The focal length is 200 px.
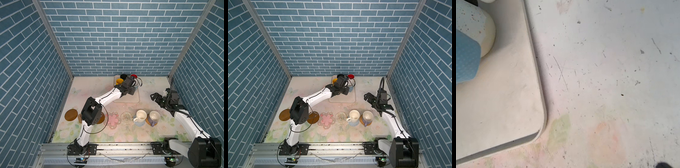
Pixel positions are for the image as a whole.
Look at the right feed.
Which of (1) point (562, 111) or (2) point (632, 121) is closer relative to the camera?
(2) point (632, 121)

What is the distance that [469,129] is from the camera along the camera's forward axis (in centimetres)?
36.5

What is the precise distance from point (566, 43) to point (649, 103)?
0.406 ft

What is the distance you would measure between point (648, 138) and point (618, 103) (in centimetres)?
4.3

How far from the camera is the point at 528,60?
12.14 inches

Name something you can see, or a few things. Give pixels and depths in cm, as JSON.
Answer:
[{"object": "tray", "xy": [508, 120], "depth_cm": 31.7}]

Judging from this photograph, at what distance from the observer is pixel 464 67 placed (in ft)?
0.748

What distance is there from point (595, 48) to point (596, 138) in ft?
0.328

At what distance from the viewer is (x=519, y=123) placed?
12.02 inches

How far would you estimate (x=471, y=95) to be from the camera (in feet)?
1.218

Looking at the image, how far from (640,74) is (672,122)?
52mm

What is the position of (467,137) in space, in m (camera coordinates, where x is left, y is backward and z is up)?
(0.179, -0.364, -0.087)

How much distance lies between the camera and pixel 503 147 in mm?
319

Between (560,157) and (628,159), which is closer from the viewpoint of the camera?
(628,159)

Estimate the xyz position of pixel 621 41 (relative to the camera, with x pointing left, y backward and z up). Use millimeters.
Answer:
(-62, -241, 47)

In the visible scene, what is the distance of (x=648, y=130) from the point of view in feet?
0.725

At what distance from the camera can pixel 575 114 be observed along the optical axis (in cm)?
26.4

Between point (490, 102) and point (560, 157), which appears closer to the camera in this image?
point (560, 157)
